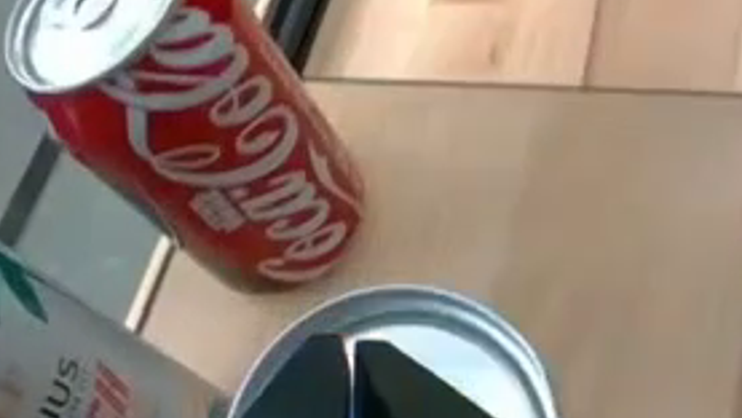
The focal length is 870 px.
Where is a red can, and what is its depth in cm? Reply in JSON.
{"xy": [145, 62], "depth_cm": 20.8}
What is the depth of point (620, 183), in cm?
26.9
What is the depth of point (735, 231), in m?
0.248
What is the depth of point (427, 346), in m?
0.132
